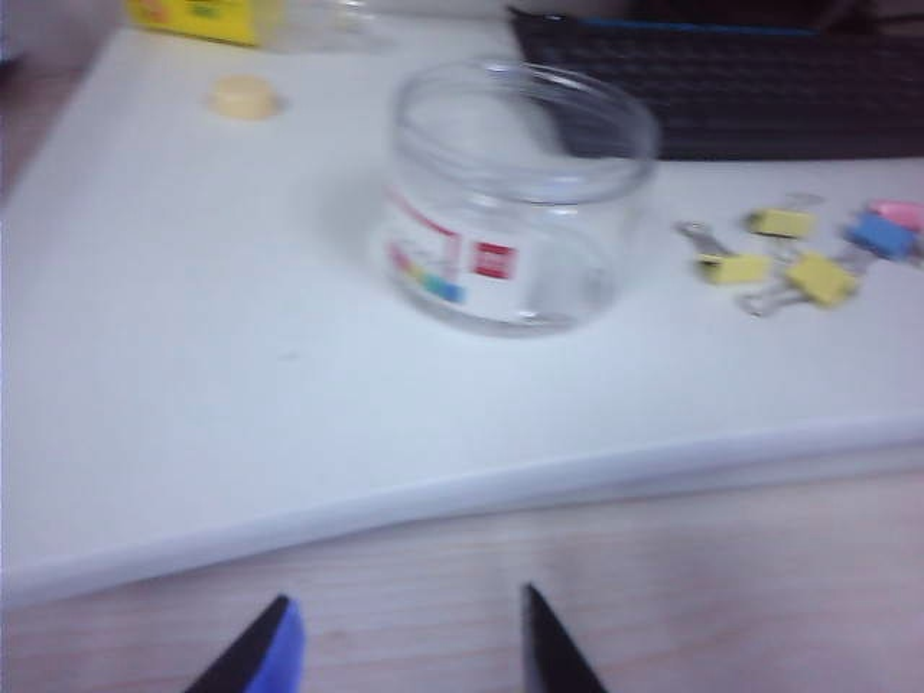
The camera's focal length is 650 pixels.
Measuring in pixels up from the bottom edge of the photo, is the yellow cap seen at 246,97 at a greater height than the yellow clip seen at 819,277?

yes

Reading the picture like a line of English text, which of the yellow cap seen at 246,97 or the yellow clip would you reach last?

the yellow clip

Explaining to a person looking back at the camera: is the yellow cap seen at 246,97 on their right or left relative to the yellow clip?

right

